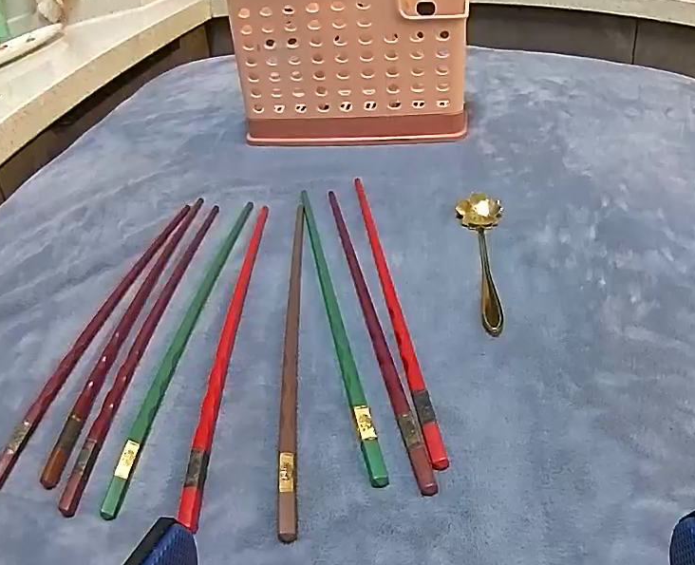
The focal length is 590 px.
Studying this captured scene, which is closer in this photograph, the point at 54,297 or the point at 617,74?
the point at 54,297

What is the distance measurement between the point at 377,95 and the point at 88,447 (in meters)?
0.326

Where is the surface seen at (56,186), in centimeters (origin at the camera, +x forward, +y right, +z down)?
(49.7, -27.2, -9.5)

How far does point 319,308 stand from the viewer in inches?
12.60

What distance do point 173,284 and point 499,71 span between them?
422mm

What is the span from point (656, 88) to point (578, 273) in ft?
1.185

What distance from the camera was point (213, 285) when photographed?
1.139ft

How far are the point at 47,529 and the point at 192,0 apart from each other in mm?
869

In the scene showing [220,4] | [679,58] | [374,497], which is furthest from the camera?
[220,4]

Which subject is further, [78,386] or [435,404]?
[78,386]

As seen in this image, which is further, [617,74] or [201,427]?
[617,74]

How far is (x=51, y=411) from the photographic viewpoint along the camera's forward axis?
0.286 meters

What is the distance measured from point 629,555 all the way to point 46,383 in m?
0.302

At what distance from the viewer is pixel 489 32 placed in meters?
0.822

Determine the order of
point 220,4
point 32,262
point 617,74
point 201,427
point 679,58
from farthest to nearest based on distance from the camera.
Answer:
point 220,4 → point 679,58 → point 617,74 → point 32,262 → point 201,427

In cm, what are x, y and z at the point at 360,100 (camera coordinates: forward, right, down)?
(45.0, 0.7, -14.4)

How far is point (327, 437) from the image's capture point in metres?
0.254

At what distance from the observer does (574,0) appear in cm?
74.1

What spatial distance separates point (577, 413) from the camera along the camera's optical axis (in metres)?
0.246

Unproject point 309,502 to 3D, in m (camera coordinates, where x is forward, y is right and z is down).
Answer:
(0.229, -0.017, 0.089)

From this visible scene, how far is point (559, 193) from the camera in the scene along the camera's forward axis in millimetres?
388

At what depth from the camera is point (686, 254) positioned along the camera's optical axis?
0.325 m

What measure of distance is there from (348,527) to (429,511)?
0.033 metres
